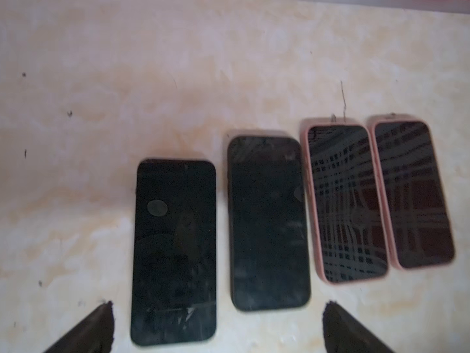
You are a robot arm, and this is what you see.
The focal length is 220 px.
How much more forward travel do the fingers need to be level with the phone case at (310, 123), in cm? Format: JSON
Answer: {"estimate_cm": 18.1}
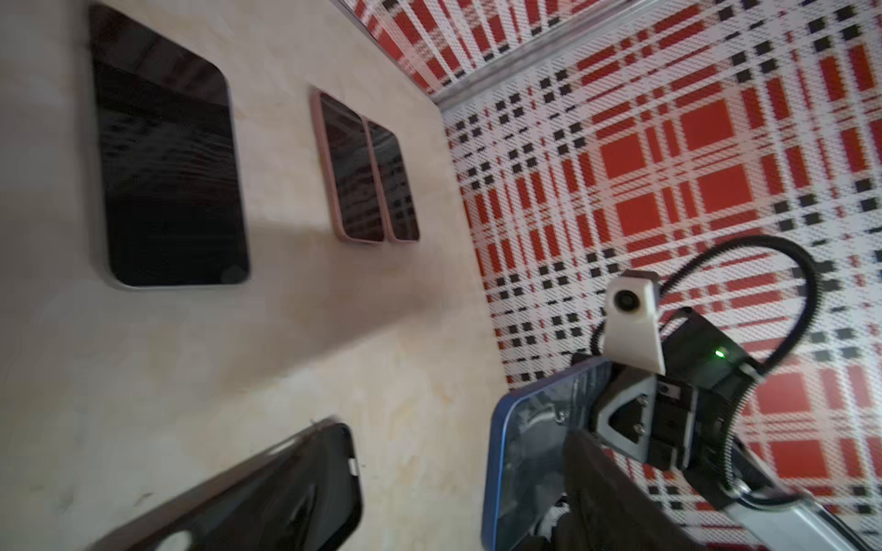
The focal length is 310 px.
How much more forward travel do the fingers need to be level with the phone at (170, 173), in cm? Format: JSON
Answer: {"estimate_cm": 12.2}
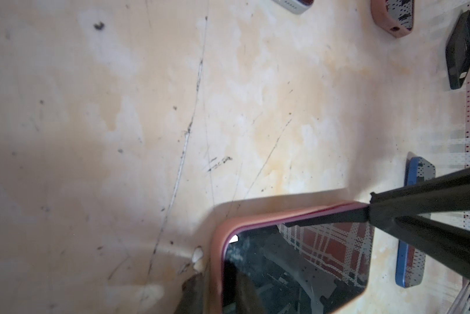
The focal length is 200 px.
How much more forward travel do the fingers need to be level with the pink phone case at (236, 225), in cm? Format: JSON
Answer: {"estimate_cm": 1.6}
